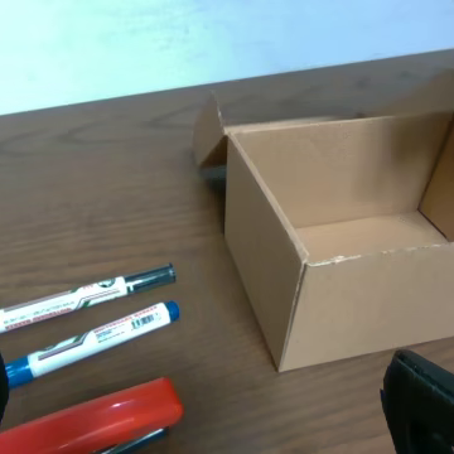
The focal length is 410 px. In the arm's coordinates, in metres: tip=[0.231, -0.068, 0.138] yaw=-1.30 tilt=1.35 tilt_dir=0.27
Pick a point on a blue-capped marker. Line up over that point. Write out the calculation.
Blue-capped marker: pixel (143, 322)
Spot straight below the gripper: below the picture
Offset right in the picture ~ -0.033 m
Offset up in the picture ~ 0.122 m
Picture right, in the arm's axes = (cos(yaw), sin(yaw)) = (cos(-1.30), sin(-1.30)) = (0.267, -0.964)
Picture up, in the arm's axes = (-sin(yaw), cos(yaw)) = (0.964, 0.267)
Move = offset right * picture right + offset up * picture up = -0.033 * (0.267, -0.964) + 0.122 * (0.964, 0.267) = (0.109, 0.064) m
New position = tip + move = (0.231, -0.068) + (0.109, 0.064) = (0.340, -0.004) m
Length of the move = sqrt(0.109**2 + 0.064**2) = 0.126 m
Lined up before moving (within 0.02 m)? 0.126 >= 0.02, so no
